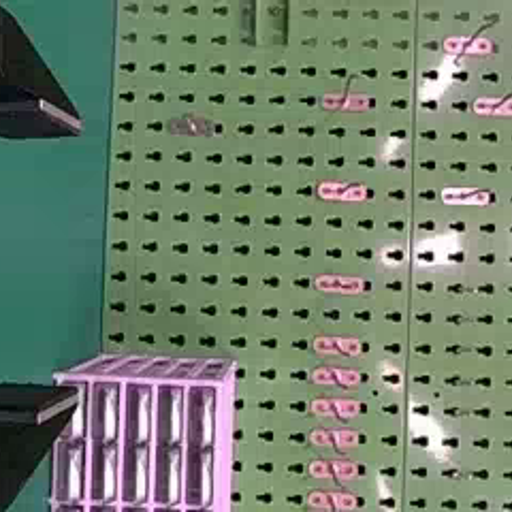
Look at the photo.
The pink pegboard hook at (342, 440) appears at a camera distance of 0.737 meters.
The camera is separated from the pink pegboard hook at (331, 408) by 0.743 meters.
